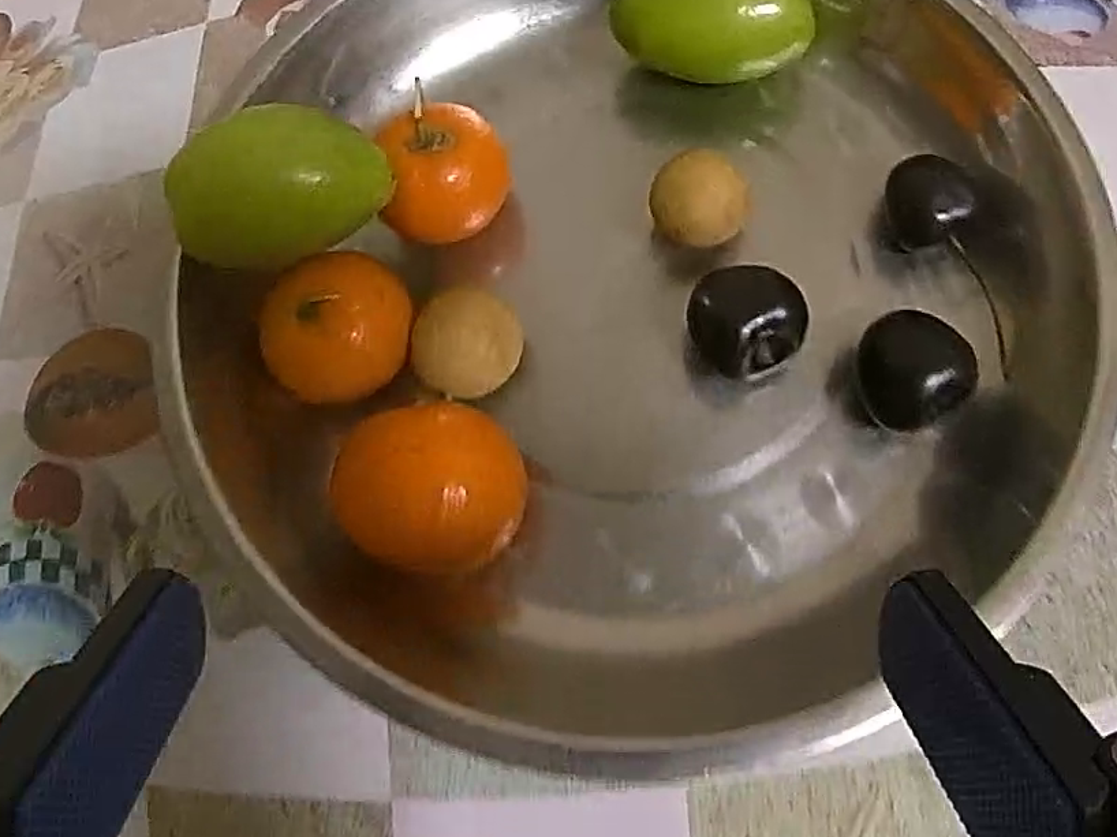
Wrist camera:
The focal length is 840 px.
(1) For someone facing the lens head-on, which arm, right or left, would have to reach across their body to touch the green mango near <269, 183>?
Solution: Left.
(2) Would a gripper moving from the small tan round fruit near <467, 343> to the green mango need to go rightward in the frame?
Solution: No.
